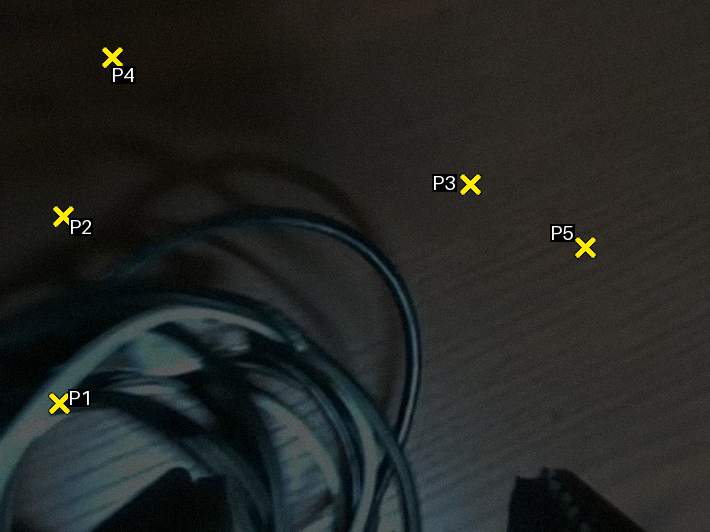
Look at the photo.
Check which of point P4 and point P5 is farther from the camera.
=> Point P5.
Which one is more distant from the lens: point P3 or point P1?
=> Point P3.
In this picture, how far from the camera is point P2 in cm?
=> Approx. 15.4 cm.
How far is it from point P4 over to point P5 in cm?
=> Approx. 14.2 cm.
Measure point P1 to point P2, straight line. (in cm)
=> Approx. 4.5 cm.
